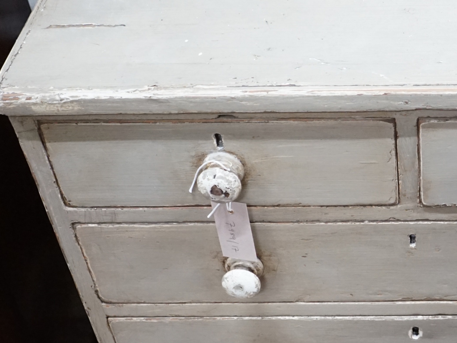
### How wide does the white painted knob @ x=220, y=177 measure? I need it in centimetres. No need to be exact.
5 cm

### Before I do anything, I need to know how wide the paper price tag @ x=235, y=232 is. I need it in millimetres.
37 mm

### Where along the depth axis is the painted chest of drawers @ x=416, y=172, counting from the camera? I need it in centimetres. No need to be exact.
136 cm

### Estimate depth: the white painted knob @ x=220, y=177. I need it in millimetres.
1320 mm

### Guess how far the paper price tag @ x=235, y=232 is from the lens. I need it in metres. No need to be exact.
1.41 m

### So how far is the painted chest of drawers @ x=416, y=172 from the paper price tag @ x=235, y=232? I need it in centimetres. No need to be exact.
21 cm

